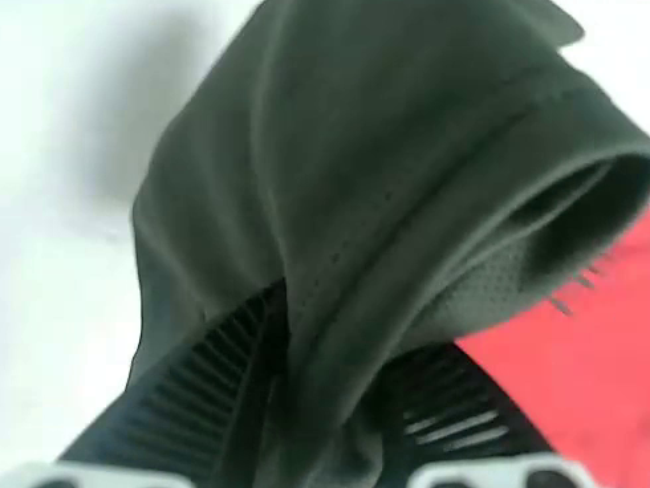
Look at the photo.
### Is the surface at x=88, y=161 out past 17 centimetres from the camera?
Yes

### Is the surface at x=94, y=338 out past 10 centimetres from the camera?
Yes

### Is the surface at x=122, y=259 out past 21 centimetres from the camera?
Yes

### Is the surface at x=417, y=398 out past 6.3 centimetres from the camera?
Yes

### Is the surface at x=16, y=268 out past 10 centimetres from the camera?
Yes

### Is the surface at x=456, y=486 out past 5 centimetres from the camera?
Yes

